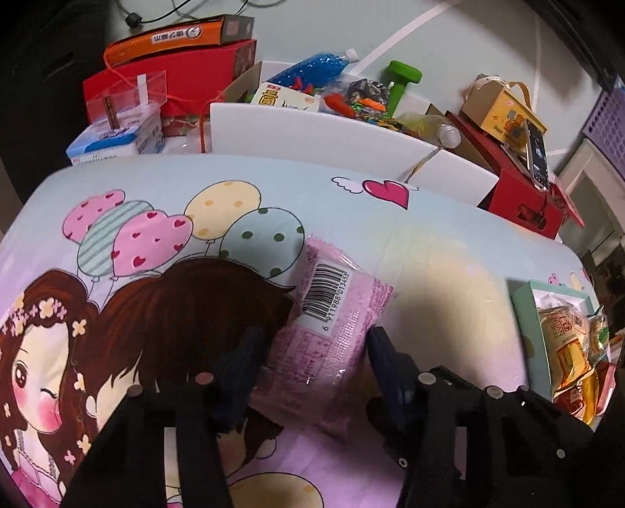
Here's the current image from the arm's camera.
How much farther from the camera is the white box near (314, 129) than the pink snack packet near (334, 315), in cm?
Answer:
14
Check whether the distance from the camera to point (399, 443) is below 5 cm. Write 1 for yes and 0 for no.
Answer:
0
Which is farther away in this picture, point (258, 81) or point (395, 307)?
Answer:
point (258, 81)
